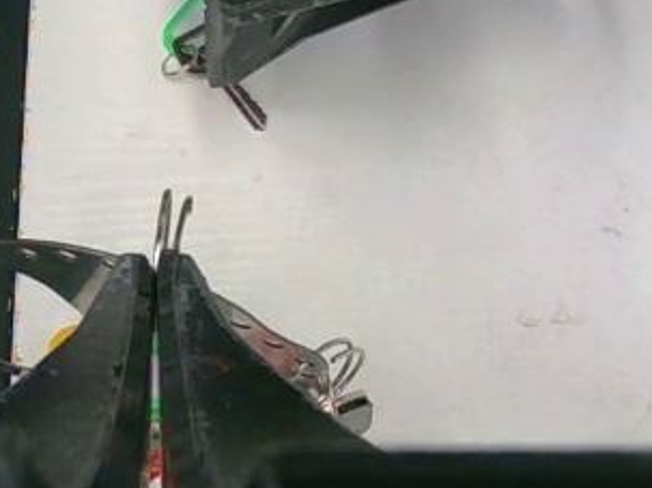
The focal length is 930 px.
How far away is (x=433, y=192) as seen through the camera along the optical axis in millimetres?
373

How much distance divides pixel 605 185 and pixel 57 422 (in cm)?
33.6

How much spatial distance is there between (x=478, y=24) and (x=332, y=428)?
0.35 metres

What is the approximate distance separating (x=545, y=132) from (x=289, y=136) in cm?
10.4

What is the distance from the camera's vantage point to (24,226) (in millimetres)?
340

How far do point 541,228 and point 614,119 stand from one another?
6.2 cm

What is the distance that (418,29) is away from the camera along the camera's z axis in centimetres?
40.1

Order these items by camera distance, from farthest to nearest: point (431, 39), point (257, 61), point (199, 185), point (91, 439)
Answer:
point (431, 39) → point (199, 185) → point (257, 61) → point (91, 439)

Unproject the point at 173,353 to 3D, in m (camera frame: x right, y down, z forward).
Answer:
(-0.017, 0.012, 0.101)

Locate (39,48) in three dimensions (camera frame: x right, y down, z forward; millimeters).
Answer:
(-119, -81, 369)

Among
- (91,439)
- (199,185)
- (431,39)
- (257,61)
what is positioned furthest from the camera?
(431,39)

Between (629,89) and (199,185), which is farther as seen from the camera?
(629,89)

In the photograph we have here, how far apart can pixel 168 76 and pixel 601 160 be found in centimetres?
17.6

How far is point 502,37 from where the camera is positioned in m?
0.41

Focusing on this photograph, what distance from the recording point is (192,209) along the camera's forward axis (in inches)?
13.94

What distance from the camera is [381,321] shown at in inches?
13.79

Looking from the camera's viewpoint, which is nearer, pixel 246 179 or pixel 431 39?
pixel 246 179

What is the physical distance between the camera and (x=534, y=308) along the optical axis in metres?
0.36

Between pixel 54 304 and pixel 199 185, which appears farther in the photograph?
pixel 199 185

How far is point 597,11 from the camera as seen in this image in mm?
419

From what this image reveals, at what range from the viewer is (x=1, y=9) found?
14.70 inches

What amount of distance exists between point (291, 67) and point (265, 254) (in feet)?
0.28

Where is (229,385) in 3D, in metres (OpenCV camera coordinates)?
(-0.010, 0.014, 0.092)
